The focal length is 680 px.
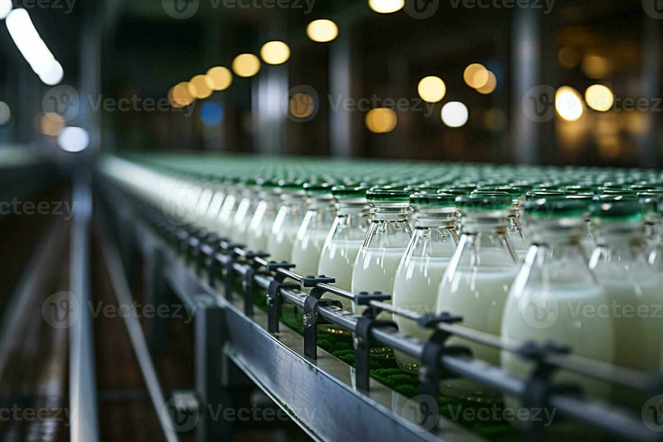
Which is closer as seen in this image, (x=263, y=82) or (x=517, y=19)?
(x=517, y=19)

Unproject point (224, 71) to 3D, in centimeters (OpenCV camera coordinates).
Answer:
(-202, -283, 1280)

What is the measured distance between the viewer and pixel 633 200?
0.68 meters

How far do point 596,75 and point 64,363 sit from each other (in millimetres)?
5143

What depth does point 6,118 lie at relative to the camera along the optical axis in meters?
26.8

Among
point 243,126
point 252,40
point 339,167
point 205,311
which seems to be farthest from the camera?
point 243,126

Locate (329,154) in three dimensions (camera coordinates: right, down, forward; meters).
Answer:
(-0.04, -1.23, 12.46)

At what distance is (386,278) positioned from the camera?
89cm

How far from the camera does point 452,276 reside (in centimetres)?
71

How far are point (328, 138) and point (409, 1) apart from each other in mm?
4999

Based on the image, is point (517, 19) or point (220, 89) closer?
point (517, 19)

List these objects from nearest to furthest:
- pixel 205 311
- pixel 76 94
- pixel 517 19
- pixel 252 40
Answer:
pixel 205 311
pixel 517 19
pixel 252 40
pixel 76 94

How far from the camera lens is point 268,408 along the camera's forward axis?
5.31 ft

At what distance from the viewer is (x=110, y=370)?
9.44 feet

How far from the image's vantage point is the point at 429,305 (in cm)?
80

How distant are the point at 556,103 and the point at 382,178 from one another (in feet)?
15.5

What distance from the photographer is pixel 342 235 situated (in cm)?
102

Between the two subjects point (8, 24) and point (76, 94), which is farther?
point (76, 94)

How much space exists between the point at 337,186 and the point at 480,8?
7230 mm

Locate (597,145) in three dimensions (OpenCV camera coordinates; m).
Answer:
(2.41, -0.68, 6.13)

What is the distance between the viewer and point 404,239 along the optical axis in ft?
2.99

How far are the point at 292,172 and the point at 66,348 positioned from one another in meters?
1.54

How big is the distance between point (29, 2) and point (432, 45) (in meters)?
6.20
